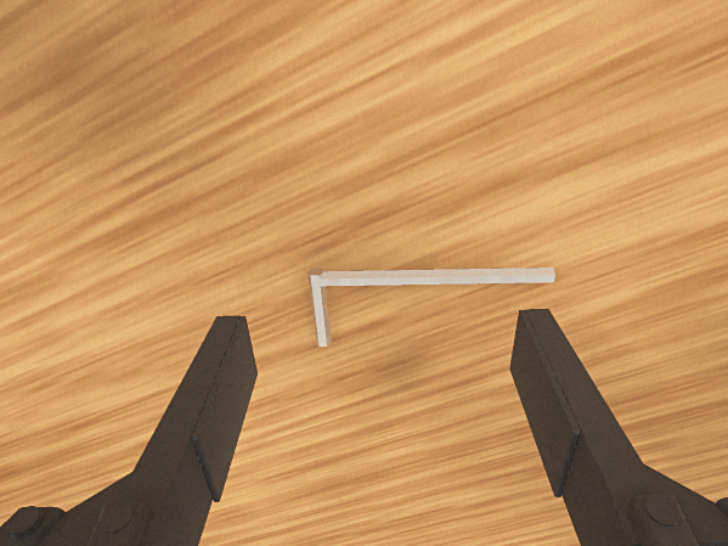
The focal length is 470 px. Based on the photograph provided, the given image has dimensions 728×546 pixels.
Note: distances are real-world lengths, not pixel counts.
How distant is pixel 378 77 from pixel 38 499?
261 millimetres

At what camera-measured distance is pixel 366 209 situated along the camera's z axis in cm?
14.9

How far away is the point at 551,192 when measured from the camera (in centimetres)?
14.4

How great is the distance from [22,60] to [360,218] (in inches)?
4.06

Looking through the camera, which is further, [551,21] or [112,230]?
[112,230]

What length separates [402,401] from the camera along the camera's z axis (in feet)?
0.637

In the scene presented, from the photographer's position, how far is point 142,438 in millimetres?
212

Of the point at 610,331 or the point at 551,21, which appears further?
the point at 610,331

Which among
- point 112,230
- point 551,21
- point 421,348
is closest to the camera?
point 551,21

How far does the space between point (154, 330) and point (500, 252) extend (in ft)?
0.424

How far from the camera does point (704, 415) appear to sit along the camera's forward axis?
0.630ft

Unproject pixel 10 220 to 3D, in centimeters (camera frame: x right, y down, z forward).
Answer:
(-11.6, -1.7, 15.6)

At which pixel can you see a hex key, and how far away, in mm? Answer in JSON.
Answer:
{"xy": [408, 277], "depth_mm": 156}

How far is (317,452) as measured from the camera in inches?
8.39

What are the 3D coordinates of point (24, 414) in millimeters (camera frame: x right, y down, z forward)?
(-146, 61, 206)

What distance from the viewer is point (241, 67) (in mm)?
128

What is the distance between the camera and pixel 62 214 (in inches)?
6.07
